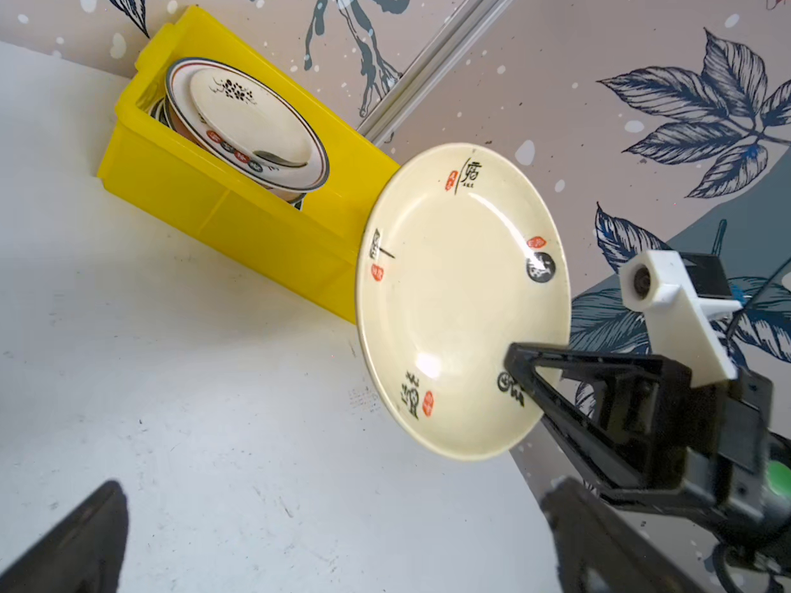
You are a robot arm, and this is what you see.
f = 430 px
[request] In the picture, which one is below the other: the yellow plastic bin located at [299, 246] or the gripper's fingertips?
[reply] the gripper's fingertips
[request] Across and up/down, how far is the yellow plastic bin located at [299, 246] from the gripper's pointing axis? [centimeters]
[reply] 3.8 to the left; 10.2 down
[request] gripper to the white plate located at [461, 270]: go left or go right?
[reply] right
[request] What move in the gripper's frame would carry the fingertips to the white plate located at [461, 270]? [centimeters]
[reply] 7.2 to the right; 3.1 down; 15.5 forward
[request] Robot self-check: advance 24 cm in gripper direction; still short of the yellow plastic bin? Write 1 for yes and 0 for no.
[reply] 1
